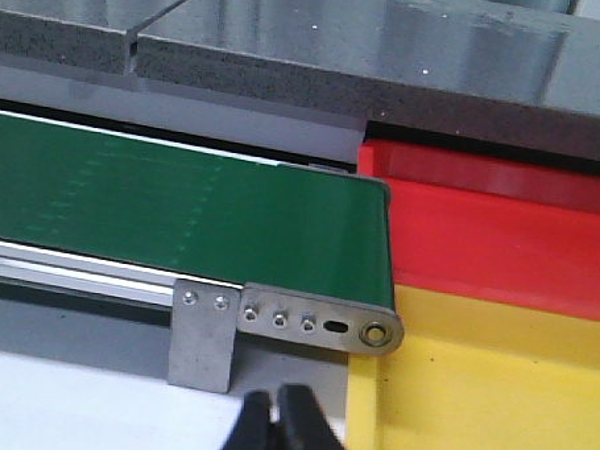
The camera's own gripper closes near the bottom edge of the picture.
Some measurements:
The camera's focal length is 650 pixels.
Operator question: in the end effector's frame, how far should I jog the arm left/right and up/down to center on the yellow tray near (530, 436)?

The sideways and vertical offset from the gripper's axis to the yellow tray near (530, 436) is 0.135m right and 0.141m down.

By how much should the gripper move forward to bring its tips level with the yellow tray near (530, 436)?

Only counting the approach direction, the yellow tray near (530, 436) is forward of the fingertip plane by 0.201m.

